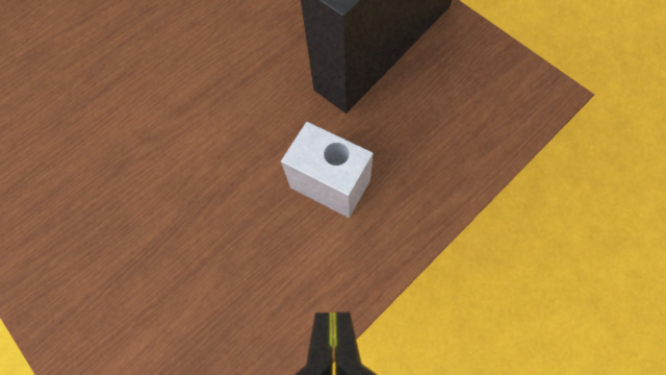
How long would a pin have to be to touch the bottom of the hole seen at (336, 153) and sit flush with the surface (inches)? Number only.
1.9
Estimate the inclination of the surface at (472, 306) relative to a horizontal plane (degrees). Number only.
0
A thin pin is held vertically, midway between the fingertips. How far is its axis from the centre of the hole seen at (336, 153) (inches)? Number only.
7.6
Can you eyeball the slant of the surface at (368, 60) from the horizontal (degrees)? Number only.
90
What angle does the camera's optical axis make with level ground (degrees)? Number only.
69
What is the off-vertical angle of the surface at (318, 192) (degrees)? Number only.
0
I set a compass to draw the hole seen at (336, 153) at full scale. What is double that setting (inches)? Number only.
1.1
